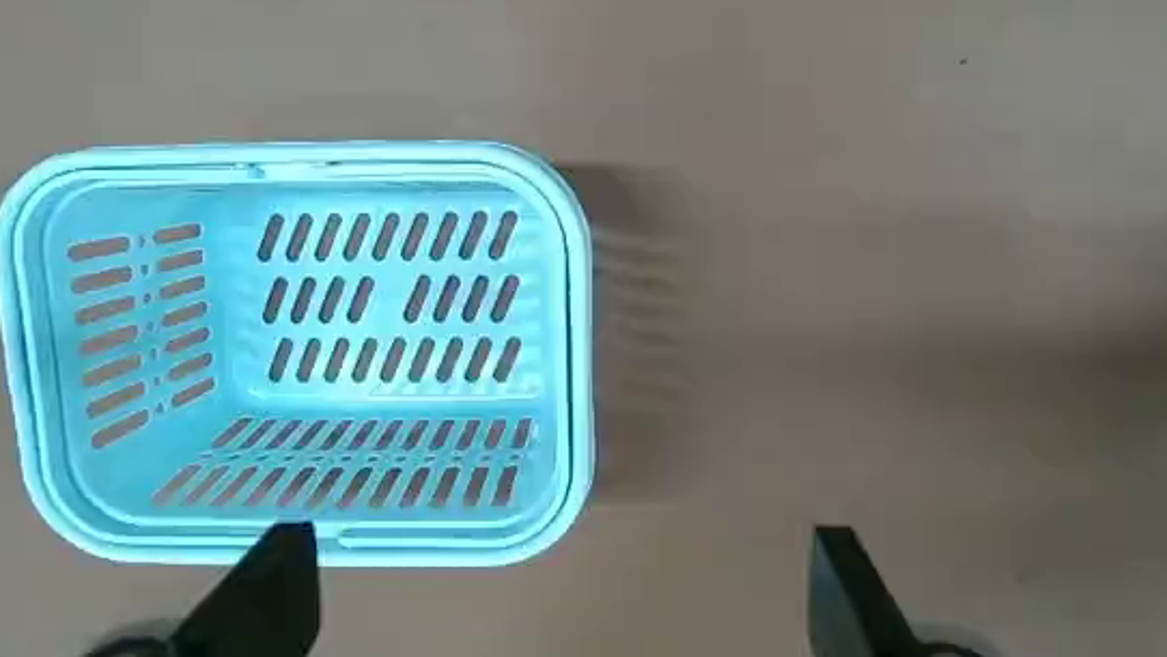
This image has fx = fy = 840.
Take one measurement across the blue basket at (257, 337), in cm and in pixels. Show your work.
Real size ≈ 32.2 cm
Edge pixels: (6, 360), (588, 351)
Size in pixels = √((588 - 6)² + (360 - 351)²) = 582 px
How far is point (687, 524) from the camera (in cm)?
65.0
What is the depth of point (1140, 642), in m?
0.65
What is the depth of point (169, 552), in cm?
47.1
